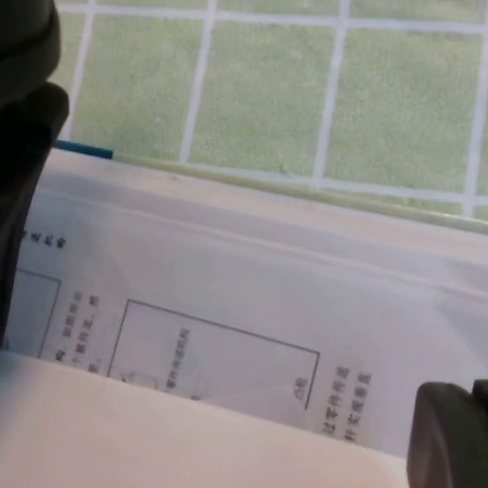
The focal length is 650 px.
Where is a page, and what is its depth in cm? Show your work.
Pixel: (199, 312)
Endpoints: (231, 408), (276, 243)
Apparent span = √((276 − 231)² + (408 − 243)²) = 171 px
True span ≈ 4.6 cm
Depth = focal length × true span ÷ apparent span = 650 × 4.6 ÷ 171 = 17.5 cm
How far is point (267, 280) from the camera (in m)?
0.178
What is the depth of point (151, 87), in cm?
21.9
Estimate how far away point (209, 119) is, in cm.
21.2
